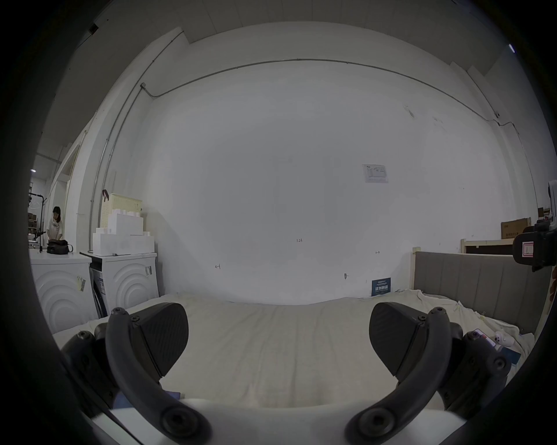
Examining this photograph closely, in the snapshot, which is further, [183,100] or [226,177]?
[183,100]

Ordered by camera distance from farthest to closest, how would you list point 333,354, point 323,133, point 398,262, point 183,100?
point 183,100 → point 323,133 → point 398,262 → point 333,354

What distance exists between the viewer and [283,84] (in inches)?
52.50

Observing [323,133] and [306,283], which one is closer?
[306,283]

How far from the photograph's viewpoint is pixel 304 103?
4.197 feet

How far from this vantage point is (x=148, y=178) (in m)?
1.383

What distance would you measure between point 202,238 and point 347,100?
1.882 metres

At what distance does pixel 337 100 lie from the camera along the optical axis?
1258mm

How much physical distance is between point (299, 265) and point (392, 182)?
40.55 inches

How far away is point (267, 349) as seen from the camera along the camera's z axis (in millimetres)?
535

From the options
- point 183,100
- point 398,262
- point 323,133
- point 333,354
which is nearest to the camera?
point 333,354

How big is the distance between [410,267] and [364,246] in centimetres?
48.6

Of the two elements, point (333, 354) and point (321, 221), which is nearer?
point (333, 354)

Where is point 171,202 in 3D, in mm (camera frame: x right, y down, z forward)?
(-994, -188, 1312)

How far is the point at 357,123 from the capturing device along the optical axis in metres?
1.216

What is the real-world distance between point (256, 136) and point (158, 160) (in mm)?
1117

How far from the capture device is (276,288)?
3.749 feet

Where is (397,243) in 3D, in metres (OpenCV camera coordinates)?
(0.941, 0.162, 1.087)

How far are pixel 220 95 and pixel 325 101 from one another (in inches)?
44.41

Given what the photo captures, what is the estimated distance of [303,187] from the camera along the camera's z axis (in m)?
1.203

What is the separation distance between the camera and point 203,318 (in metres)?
0.774

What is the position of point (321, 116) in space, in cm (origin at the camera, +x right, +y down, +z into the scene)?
(38.5, -95.9, 125.0)

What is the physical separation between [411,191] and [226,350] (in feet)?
5.525
